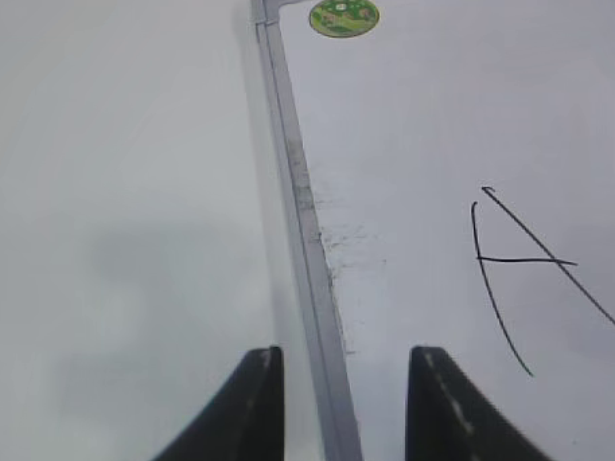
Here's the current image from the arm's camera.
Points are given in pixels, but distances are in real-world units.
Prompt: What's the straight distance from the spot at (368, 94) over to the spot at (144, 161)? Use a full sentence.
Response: The direct distance between the spot at (368, 94) and the spot at (144, 161) works out to 159 millimeters.

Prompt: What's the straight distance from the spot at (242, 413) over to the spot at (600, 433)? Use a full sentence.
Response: The direct distance between the spot at (242, 413) and the spot at (600, 433) works out to 269 millimeters.

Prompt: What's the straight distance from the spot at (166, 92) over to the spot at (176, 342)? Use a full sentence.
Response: The direct distance between the spot at (166, 92) and the spot at (176, 342) works out to 205 millimeters.

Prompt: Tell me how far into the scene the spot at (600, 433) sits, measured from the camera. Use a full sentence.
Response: The range from the camera to the spot at (600, 433) is 307 millimeters.

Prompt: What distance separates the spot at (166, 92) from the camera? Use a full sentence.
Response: The picture puts the spot at (166, 92) at a depth of 481 millimeters.

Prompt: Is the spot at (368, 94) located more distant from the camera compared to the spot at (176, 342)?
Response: yes

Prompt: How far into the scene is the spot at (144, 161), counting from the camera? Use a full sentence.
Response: The spot at (144, 161) has a depth from the camera of 440 millimeters.

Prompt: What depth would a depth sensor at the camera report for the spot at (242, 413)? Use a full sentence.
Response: The distance between the lens and the spot at (242, 413) is 92 millimeters.

